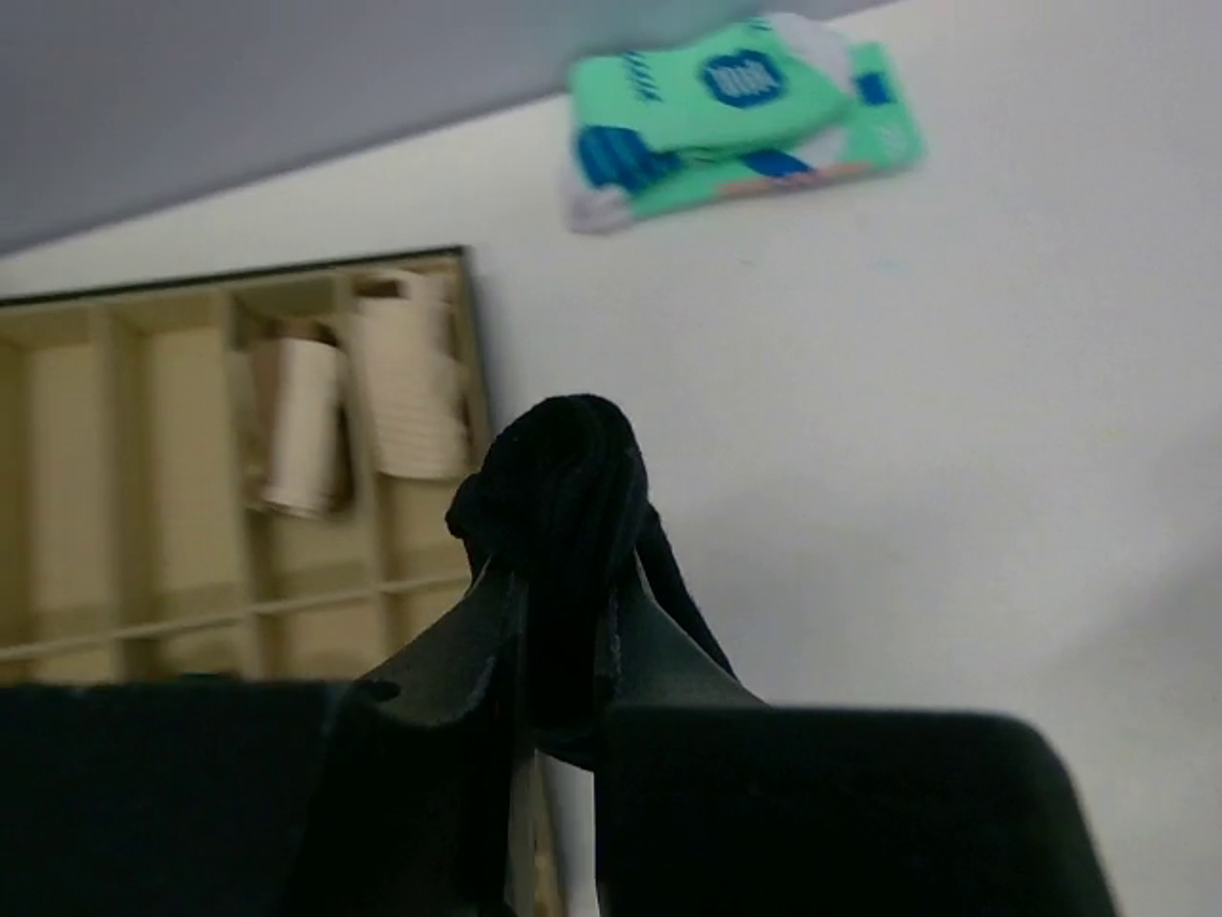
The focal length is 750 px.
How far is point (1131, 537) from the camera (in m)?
0.440
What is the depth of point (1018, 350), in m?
0.460
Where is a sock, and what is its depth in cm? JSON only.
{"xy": [766, 81], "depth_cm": 44.4}
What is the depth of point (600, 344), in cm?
43.1
